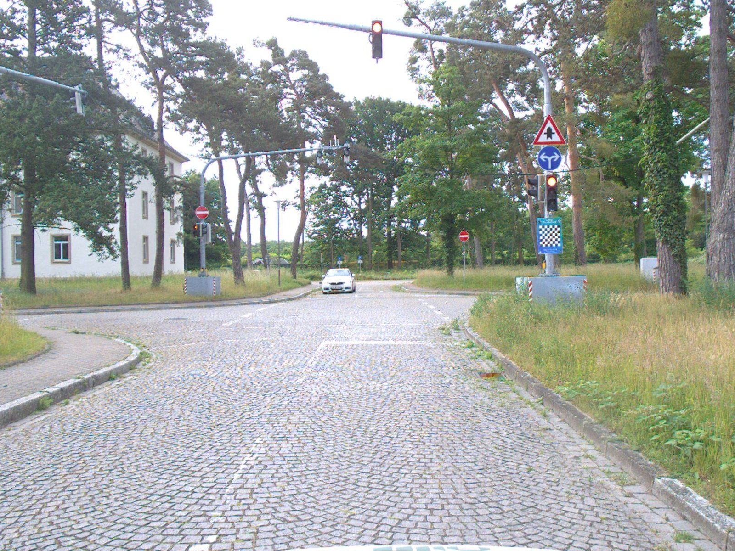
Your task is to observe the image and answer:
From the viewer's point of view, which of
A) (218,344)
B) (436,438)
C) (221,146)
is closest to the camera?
(436,438)

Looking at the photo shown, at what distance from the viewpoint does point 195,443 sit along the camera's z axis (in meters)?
6.62

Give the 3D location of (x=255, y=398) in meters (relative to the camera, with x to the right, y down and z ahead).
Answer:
(-1.29, 1.35, 8.57)

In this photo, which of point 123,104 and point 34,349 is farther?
point 123,104

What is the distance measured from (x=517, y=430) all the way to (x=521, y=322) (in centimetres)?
686

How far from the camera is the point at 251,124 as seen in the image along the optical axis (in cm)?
3870

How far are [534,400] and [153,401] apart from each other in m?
4.56

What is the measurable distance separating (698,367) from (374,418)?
10.3 ft

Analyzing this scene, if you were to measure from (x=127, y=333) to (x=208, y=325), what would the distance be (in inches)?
85.0

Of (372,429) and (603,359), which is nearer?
(372,429)

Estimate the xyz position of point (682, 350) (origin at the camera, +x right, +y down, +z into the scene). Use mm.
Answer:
(3066, 697, 7114)

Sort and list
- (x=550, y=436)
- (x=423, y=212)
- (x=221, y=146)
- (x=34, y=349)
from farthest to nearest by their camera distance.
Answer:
(x=423, y=212)
(x=221, y=146)
(x=34, y=349)
(x=550, y=436)

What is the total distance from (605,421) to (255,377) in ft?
16.8

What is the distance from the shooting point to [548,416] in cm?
797

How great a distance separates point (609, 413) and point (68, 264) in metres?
57.5

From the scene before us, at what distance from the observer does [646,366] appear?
22.6 feet

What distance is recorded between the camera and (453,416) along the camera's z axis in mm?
7673

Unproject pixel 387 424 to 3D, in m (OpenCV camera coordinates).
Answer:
(0.19, 1.38, 7.19)

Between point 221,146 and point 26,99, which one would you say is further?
point 221,146

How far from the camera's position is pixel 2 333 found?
13136mm

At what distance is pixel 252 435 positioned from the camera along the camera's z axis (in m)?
6.85

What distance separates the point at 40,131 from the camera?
31020 mm

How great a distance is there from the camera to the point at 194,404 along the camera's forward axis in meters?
8.53
